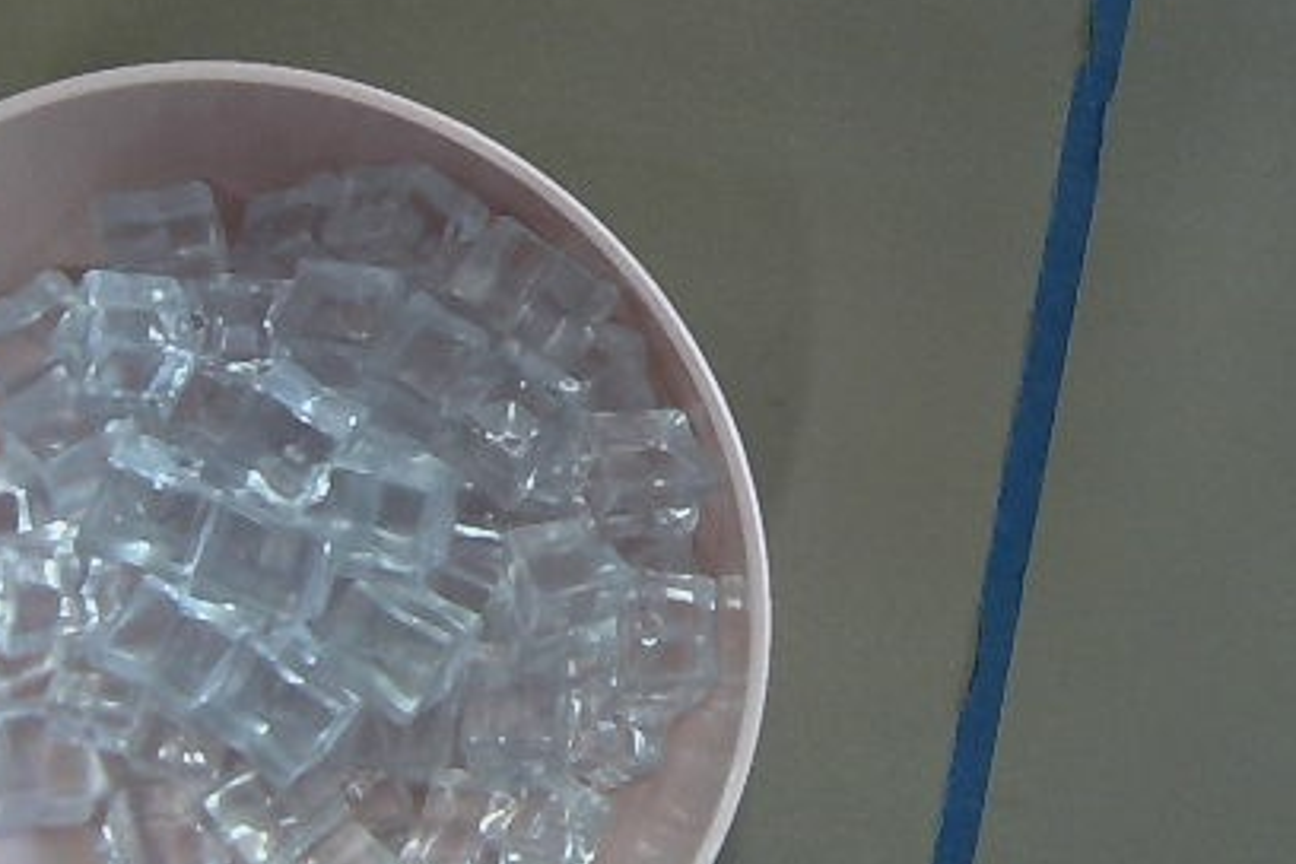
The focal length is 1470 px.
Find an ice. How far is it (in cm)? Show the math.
Location: (154, 227)
Endpoints: (100, 241), (219, 224)
Apparent size = sqrt((219 - 100)**2 + (241 - 224)**2) = 120 px
True size ~ 2.5 cm
Distance = focal length * true size / apparent size = 1470 * 2.5 / 120 = 30.6 cm
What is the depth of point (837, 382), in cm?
36.0
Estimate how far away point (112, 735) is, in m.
0.32
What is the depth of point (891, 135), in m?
0.36
